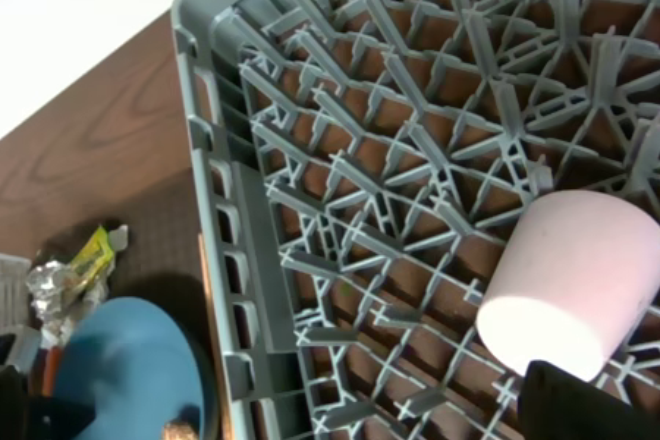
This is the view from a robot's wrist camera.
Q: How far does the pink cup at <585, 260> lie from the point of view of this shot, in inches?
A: 8.9 inches, roughly.
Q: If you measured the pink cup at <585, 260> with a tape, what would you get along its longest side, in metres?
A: 0.103 metres or so.
